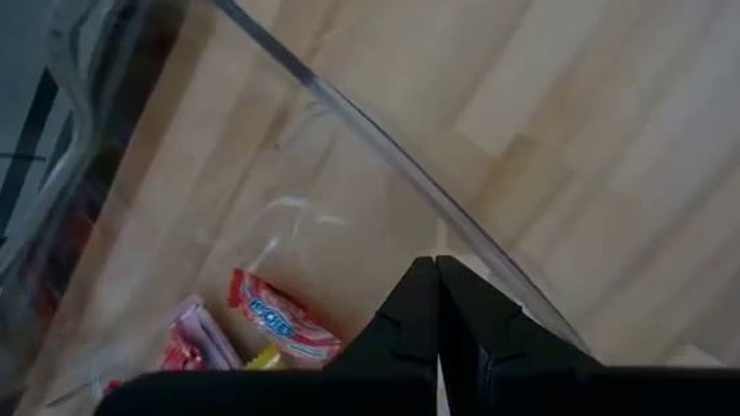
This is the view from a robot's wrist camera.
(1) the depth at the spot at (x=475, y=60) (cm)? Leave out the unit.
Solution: 16.5
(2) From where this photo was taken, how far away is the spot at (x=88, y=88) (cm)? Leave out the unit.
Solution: 20.6
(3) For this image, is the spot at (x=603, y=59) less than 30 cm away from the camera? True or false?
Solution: true
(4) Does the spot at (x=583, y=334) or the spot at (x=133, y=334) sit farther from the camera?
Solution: spot at (x=133, y=334)
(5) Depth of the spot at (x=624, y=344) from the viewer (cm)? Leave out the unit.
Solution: 16.2
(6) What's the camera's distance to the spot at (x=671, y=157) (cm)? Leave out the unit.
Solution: 14.9
